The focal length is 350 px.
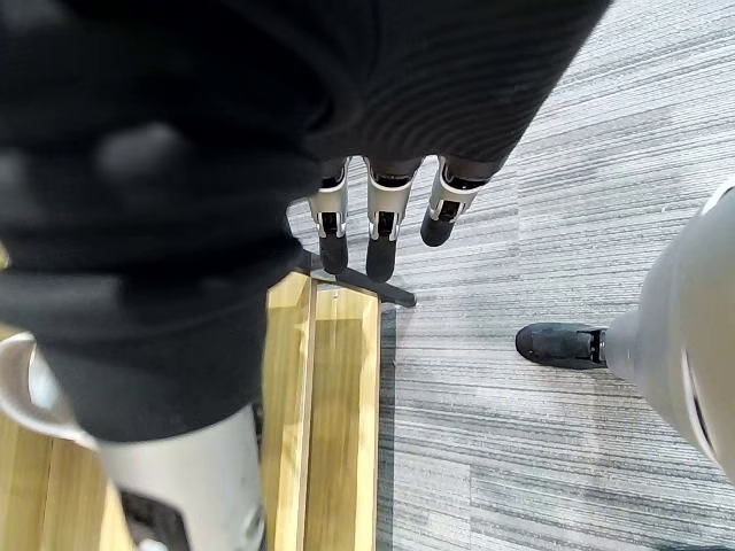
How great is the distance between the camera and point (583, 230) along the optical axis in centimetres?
52.3

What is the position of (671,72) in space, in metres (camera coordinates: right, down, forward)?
(0.465, -0.321, 0.500)

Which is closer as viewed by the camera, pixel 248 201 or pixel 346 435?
pixel 248 201

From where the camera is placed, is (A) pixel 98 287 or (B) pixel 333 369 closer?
(A) pixel 98 287

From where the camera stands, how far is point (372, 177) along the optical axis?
115 mm

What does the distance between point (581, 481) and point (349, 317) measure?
410mm

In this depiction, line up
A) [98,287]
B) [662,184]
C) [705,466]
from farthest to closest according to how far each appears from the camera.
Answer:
[662,184]
[705,466]
[98,287]

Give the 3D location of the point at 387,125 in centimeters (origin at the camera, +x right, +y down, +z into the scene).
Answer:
(0.6, -3.1, 6.6)

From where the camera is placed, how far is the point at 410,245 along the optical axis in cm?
67.9

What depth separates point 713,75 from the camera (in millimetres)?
471

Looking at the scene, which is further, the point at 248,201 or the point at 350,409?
the point at 350,409

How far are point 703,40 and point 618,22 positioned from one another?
0.412ft

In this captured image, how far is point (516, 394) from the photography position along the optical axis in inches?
21.25

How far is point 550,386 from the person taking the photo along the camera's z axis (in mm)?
517

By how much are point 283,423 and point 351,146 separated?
15.62 inches

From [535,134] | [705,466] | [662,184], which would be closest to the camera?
[705,466]

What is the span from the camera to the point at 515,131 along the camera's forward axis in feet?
0.247

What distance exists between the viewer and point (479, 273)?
0.597 m

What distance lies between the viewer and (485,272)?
23.26 inches

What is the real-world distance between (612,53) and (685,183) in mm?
246

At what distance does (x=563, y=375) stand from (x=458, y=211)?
482mm

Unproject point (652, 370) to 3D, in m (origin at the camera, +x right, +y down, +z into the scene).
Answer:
(0.176, 0.048, 0.205)

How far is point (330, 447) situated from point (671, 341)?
0.508 meters
